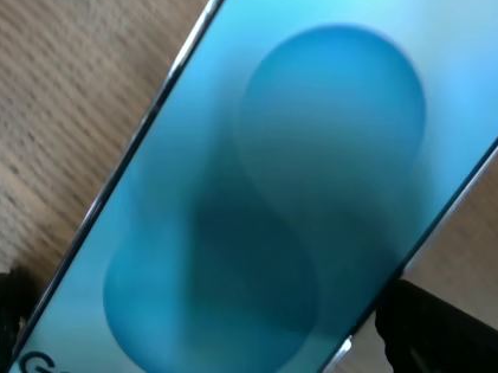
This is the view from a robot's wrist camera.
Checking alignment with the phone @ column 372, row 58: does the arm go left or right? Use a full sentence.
To grasp the phone, the jaws have to slide right.
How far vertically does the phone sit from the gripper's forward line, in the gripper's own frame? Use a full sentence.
According to the wrist camera, the phone sits relative to the claw's center line at 0.055 m up.
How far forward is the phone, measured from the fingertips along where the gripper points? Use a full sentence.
Along the gripper's pointing direction, the phone lies ahead of the fingertips by 0.016 m.
